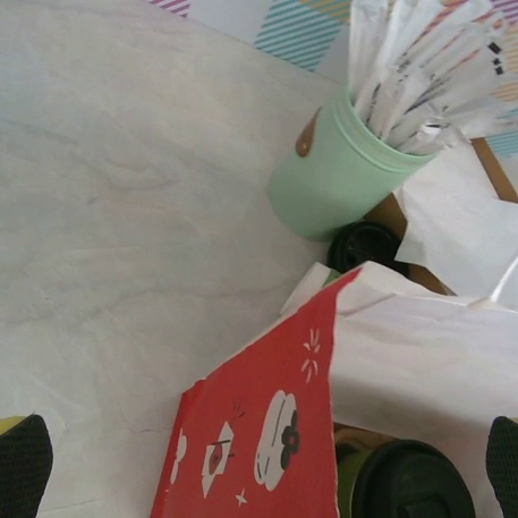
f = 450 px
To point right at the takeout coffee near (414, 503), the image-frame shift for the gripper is down.
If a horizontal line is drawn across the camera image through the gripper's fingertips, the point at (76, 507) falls below it.
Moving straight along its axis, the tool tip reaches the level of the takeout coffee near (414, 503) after 11.9 centimetres.
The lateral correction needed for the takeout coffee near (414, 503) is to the right.
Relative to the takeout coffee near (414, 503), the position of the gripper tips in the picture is higher.
